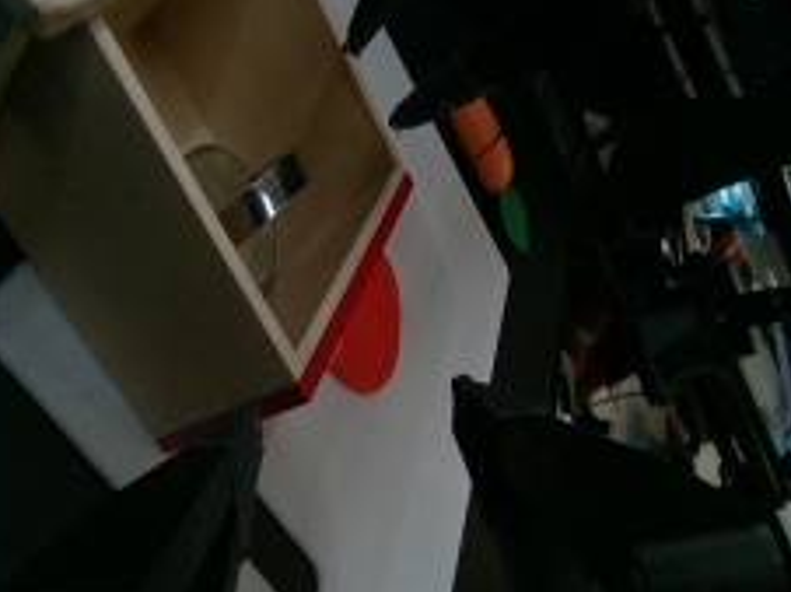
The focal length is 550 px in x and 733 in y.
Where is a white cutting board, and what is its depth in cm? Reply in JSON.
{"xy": [372, 492], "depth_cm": 31.6}
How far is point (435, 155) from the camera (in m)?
0.464
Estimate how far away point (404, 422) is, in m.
0.351
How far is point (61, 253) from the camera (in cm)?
19.8
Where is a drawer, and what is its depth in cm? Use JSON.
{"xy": [236, 47], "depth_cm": 25.8}
